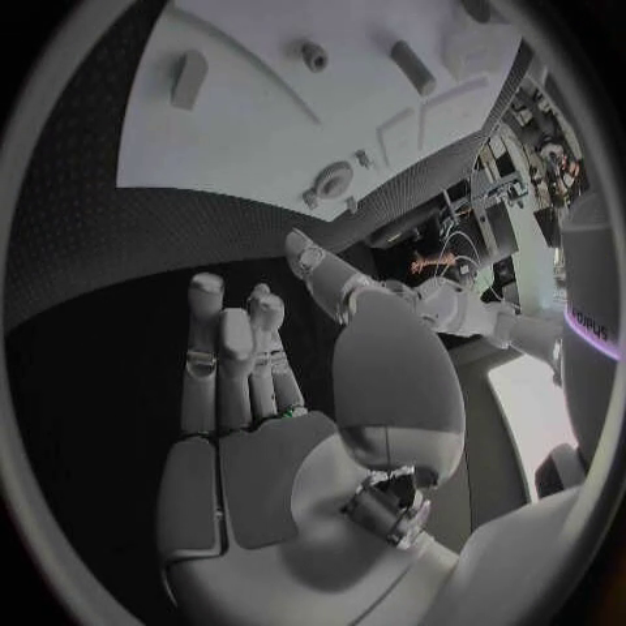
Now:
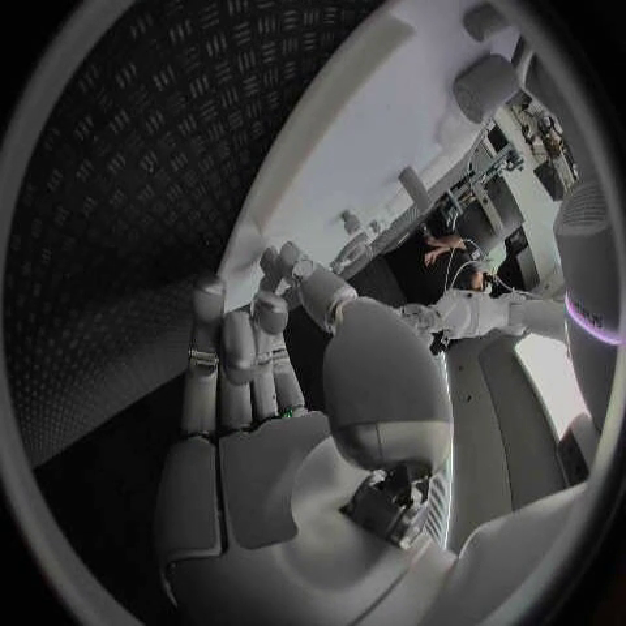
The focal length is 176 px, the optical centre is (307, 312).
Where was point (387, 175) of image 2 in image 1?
[373, 35]
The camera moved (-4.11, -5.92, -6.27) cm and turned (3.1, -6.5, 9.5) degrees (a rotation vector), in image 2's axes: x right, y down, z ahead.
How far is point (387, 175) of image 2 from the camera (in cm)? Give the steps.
Same point in image 1: (373, 35)
Lens distortion: too large to triangulate
Depth by eye ≈ 12.0 cm
